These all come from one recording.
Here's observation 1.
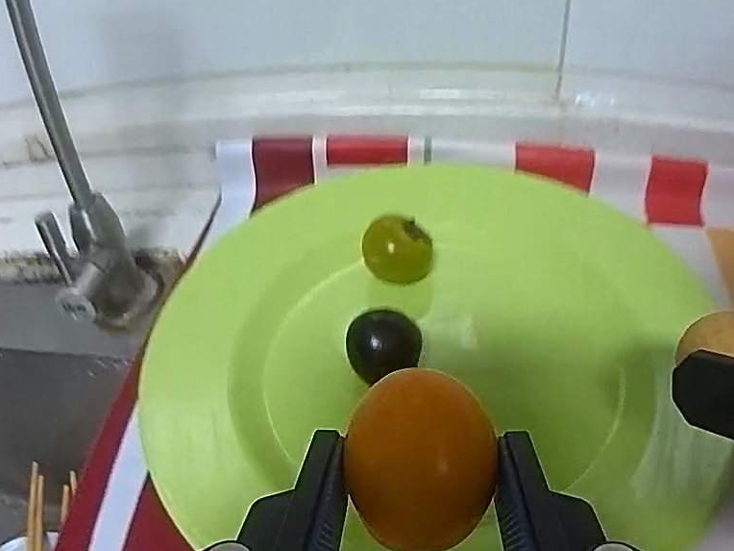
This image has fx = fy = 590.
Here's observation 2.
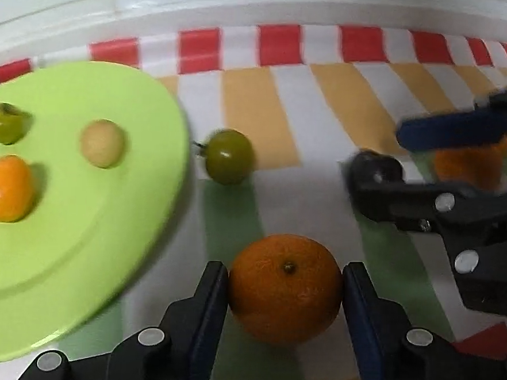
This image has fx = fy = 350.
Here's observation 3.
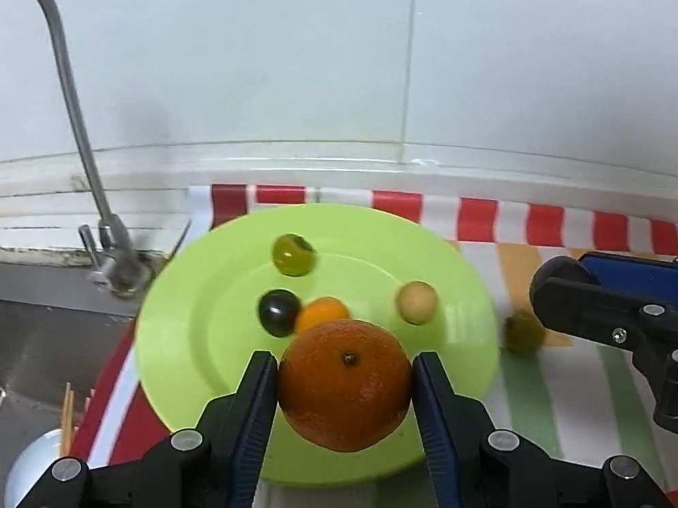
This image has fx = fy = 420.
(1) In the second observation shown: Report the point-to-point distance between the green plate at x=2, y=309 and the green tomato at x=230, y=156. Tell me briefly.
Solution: Roughly 13.7 centimeters.
